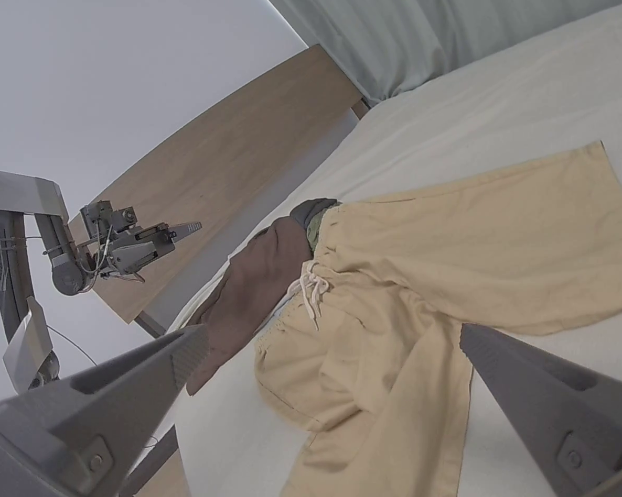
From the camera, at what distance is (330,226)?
0.49 metres

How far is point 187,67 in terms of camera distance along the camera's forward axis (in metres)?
0.96

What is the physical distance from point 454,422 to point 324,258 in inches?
13.17

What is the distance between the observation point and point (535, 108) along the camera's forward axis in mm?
362

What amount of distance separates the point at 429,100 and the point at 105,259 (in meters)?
1.01

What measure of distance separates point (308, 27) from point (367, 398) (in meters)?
1.53

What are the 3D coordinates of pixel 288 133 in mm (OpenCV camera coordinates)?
(-107, -502, 1132)

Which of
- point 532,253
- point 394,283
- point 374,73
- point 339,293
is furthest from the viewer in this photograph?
point 374,73

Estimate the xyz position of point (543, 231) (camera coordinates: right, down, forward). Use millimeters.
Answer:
(240, -7, 226)

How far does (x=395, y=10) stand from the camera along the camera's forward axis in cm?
83.1

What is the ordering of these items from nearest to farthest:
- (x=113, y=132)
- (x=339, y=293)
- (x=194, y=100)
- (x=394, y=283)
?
1. (x=394, y=283)
2. (x=339, y=293)
3. (x=113, y=132)
4. (x=194, y=100)

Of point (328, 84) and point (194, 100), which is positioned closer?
point (194, 100)

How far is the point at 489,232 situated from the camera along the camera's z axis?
0.28m

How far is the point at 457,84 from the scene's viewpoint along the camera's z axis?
0.74 meters

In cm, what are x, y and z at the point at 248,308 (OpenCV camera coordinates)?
(-12.3, 12.1, 54.5)

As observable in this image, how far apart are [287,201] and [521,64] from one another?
88.0 cm

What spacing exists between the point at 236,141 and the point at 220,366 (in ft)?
2.80

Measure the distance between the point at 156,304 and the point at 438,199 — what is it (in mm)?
976

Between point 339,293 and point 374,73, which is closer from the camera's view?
point 339,293

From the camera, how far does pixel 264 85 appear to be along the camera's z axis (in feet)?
3.54

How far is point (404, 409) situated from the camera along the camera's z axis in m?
0.21

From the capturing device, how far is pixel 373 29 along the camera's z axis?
0.96 meters

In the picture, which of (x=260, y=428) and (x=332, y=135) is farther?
(x=332, y=135)
